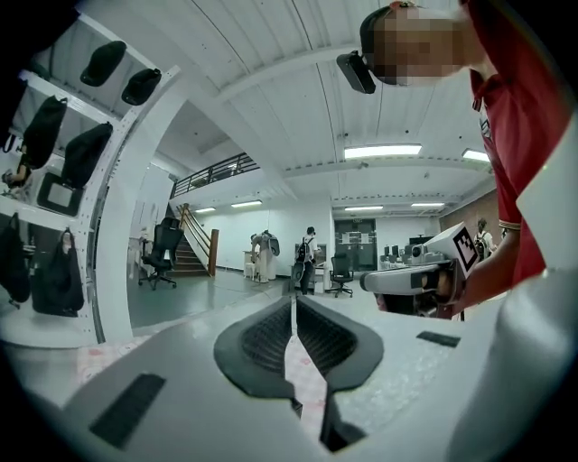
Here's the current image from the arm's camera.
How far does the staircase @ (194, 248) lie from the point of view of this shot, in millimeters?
3927 mm
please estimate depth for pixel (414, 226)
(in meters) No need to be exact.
4.72 m
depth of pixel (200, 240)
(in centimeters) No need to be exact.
401 cm
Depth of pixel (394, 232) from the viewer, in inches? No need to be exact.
198 in
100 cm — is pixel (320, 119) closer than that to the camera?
no
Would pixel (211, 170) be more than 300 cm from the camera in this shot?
yes
